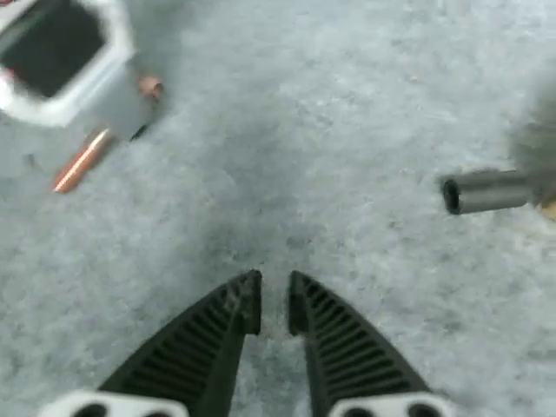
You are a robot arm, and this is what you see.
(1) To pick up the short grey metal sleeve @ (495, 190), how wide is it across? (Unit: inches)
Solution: 0.7 inches
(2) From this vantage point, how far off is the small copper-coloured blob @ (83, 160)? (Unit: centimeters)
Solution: 19.4 centimeters
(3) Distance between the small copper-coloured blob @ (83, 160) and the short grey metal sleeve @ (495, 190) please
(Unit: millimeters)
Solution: 197 millimeters
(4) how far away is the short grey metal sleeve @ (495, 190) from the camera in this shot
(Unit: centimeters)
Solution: 18.1 centimeters
